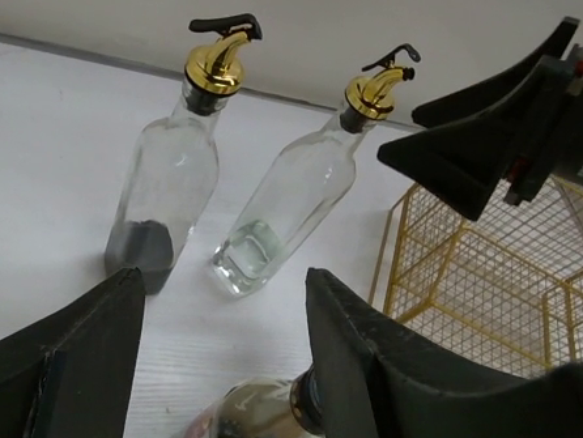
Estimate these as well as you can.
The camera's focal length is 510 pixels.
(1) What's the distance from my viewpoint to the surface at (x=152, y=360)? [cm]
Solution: It's about 44.8 centimetres away.
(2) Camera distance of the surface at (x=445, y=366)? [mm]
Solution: Approximately 78 millimetres.
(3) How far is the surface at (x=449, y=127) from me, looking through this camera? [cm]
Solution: It's about 31.8 centimetres away.
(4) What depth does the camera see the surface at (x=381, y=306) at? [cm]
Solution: I'd say 59.9 centimetres.
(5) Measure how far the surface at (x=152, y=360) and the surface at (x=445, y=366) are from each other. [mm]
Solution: Best guess: 412 millimetres.
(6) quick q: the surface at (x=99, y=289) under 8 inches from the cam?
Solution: yep
